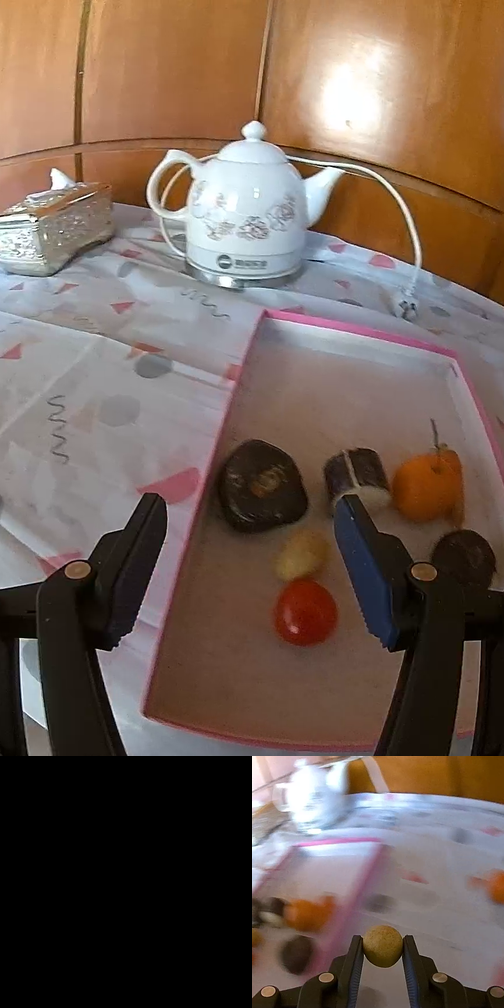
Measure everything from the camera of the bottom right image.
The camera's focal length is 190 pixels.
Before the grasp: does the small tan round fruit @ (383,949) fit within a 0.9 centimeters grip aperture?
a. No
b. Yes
a
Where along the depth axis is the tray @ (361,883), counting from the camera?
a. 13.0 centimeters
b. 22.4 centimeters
b
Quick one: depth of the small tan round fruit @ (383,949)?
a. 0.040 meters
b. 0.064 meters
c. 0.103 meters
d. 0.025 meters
c
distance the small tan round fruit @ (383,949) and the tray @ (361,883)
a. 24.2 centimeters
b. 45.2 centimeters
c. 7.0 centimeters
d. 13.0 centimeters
d
